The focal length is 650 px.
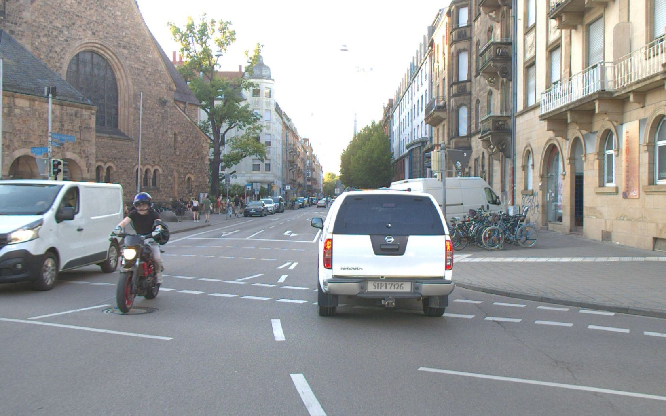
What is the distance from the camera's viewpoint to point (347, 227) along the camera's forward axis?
8.31 m

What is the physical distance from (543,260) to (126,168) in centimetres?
4263

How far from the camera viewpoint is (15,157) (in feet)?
116

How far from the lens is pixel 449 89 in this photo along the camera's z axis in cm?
5148

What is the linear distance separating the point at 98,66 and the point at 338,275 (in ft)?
157

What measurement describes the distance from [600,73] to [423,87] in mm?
50627

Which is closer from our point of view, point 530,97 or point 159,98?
point 530,97

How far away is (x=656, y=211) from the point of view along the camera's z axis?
59.0 feet

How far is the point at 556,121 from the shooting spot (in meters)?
25.1

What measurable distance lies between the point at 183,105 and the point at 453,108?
30908mm

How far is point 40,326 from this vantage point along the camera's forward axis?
8490 millimetres

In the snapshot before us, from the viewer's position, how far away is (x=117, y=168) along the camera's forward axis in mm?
51808

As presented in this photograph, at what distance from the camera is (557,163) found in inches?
1121

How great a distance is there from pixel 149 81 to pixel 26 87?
19.2 m

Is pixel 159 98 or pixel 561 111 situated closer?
pixel 561 111

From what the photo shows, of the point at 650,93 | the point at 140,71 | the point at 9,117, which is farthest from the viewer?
the point at 140,71

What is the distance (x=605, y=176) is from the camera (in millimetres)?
21940

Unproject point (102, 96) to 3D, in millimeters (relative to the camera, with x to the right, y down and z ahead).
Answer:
(-17839, -8255, 51458)

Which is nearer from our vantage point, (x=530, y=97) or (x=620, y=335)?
(x=620, y=335)

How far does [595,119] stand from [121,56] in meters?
40.3

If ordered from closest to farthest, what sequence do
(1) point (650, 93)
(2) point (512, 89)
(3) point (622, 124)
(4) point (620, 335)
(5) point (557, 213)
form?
(4) point (620, 335) → (1) point (650, 93) → (3) point (622, 124) → (5) point (557, 213) → (2) point (512, 89)

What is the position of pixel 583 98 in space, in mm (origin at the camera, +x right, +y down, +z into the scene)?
(8155, -3404, 20912)

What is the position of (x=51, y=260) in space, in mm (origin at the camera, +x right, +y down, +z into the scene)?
(-4966, 882, 11784)
